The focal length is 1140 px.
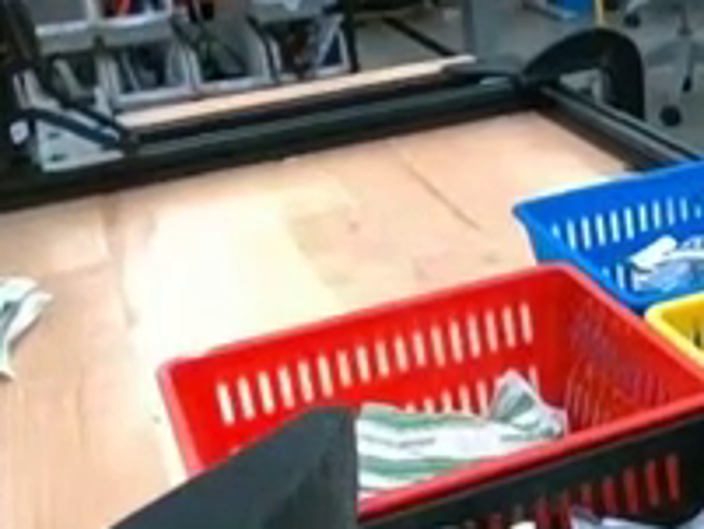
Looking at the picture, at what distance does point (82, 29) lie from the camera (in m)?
2.270

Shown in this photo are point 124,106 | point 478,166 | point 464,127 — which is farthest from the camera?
point 124,106

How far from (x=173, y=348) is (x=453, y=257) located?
146 millimetres

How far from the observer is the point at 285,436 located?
0.097 metres

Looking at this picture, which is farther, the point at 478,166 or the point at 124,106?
the point at 124,106

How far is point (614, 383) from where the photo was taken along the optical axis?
0.379 meters

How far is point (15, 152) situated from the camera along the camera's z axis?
2.393 ft

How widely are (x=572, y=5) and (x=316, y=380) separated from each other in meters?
3.354

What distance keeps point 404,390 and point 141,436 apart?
0.113m

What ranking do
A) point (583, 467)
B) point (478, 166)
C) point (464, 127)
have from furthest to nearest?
1. point (464, 127)
2. point (478, 166)
3. point (583, 467)

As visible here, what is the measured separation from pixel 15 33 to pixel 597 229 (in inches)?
15.16

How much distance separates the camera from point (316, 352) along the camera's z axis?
39.8 cm

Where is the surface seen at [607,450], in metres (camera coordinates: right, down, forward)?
(0.071, 0.051, 0.309)

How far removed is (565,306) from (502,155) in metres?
0.318

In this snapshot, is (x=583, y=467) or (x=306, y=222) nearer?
(x=583, y=467)

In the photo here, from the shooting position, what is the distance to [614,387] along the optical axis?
379 mm

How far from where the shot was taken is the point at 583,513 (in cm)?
30.7

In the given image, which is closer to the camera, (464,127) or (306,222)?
(306,222)

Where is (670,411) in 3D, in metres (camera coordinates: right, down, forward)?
(0.091, 0.042, 0.314)

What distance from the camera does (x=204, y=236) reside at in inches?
25.63

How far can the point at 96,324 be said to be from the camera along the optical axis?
1.851ft

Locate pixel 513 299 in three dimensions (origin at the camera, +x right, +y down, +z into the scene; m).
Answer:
(0.060, 0.013, 0.414)

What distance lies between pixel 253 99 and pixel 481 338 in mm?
481
